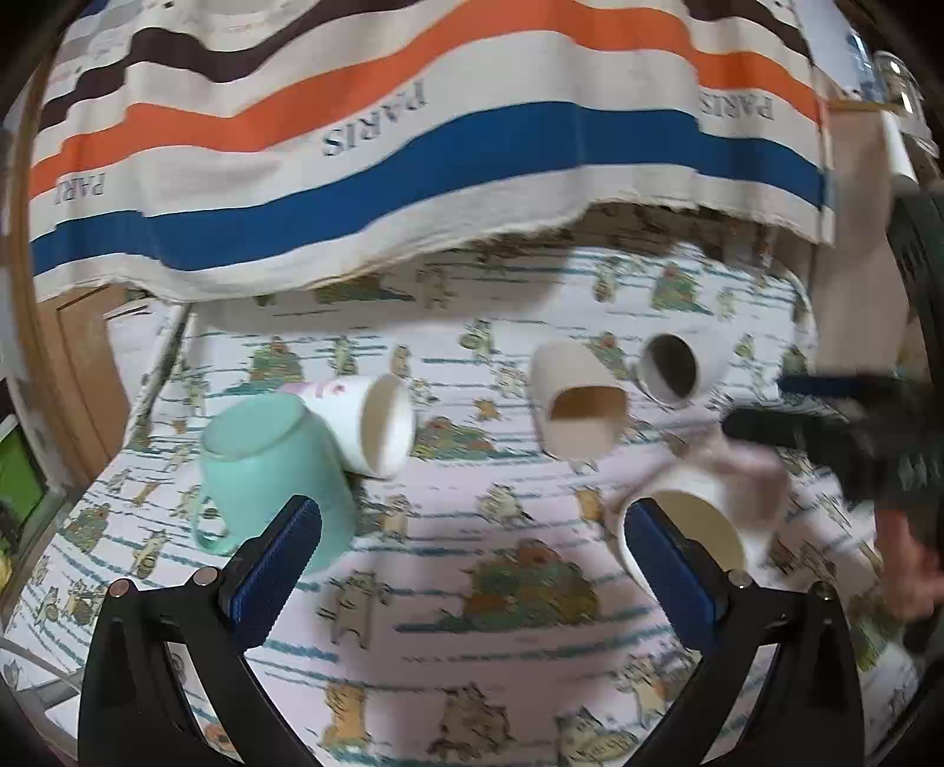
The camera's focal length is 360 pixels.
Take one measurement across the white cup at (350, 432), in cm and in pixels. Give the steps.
Real span: about 6.9 cm
Edge pixels: (344, 376), (356, 473)
Apparent span = sqrt((356 - 344)^2 + (473 - 376)^2) = 98 px
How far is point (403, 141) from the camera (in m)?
0.251
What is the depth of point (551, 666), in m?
0.137
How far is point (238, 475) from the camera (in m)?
0.152
